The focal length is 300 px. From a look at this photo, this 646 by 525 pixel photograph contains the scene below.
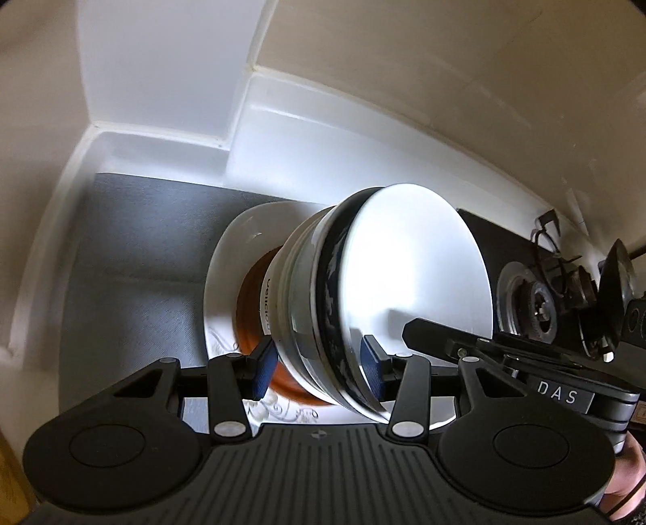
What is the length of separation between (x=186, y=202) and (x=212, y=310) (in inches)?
4.46

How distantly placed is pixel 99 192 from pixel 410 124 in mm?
399

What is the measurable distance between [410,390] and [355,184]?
1.057ft

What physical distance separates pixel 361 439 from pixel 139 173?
29.4 cm

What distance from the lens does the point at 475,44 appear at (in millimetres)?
252

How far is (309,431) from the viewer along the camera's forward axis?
0.06m

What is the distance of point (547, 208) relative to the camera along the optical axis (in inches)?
21.25

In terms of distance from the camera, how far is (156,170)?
0.26 meters

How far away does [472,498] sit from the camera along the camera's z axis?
36 mm

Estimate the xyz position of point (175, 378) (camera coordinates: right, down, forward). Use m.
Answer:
(-0.045, 0.033, 0.082)

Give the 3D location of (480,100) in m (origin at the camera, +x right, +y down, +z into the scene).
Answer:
(0.225, -0.240, 0.333)

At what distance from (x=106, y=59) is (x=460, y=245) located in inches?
11.48

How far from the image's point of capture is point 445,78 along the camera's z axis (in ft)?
1.02

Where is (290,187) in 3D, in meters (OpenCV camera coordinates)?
(-0.032, -0.092, 0.326)

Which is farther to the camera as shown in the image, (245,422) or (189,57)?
(189,57)

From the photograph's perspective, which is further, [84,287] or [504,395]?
[84,287]

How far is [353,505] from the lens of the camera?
0.04m

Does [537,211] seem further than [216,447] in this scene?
Yes

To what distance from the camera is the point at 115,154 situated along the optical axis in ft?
0.76

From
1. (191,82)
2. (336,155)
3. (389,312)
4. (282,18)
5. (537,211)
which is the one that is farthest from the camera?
(537,211)

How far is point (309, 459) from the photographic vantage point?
51 millimetres

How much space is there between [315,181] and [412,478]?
0.33 meters

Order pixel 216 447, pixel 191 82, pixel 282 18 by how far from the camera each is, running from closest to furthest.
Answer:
pixel 216 447 < pixel 191 82 < pixel 282 18
